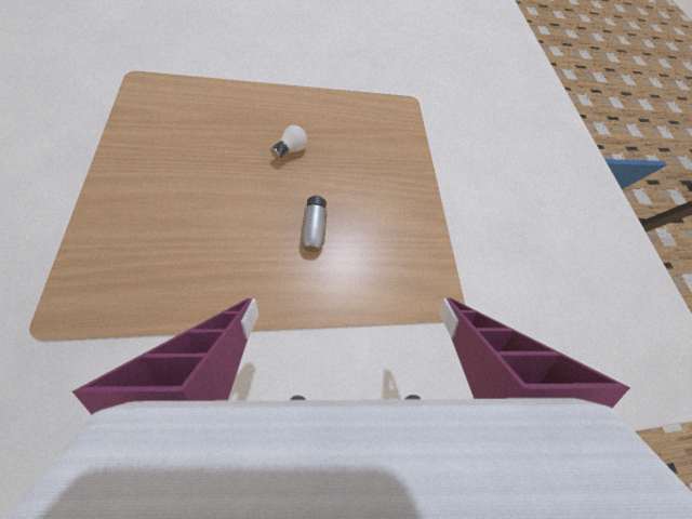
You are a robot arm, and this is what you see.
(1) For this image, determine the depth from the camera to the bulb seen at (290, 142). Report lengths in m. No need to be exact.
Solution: Roughly 0.26 metres.
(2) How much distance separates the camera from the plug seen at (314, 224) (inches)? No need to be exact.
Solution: Roughly 9 inches.
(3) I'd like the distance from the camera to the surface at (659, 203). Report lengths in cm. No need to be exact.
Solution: Roughly 171 centimetres.
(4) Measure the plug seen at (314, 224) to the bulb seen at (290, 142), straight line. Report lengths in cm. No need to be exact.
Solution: Roughly 10 centimetres.
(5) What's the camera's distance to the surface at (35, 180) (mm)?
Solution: Roughly 231 millimetres.
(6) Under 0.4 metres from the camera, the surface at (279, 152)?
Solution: Yes.
